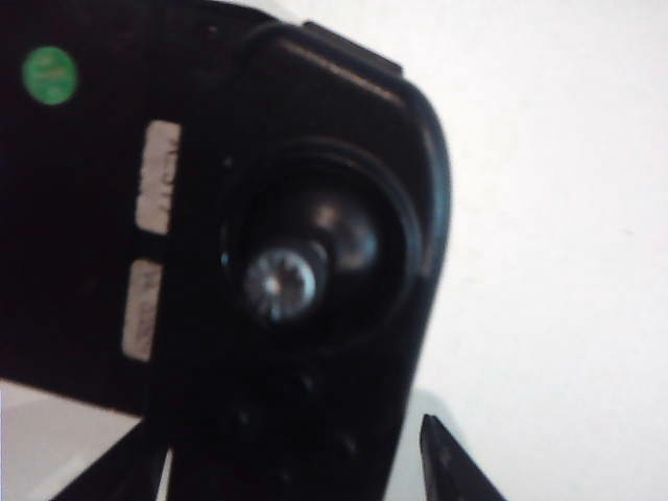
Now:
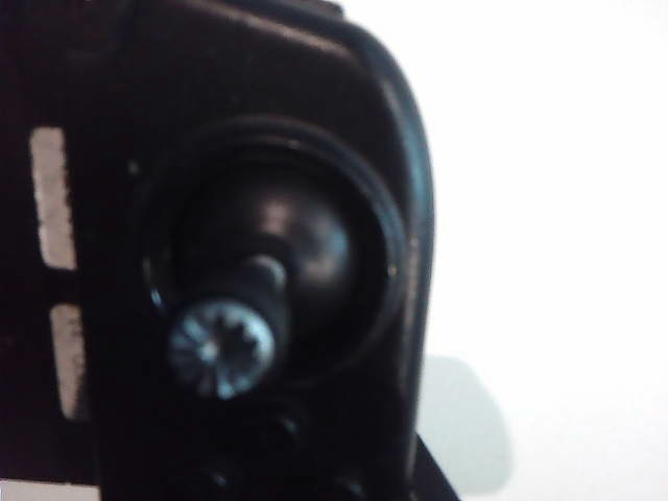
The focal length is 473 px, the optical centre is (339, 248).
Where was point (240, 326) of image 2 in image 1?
moved
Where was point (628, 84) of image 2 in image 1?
out of view
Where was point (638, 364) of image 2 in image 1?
out of view
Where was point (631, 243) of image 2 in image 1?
out of view
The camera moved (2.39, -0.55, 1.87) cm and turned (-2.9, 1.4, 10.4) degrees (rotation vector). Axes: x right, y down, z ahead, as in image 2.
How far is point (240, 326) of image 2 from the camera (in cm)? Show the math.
Same point in image 1: it moved, so can't triangulate
Estimated depth ≈ 6.1 cm
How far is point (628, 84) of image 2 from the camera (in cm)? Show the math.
Same point in image 1: out of view, so can't triangulate
Estimated depth ≈ 8.9 cm
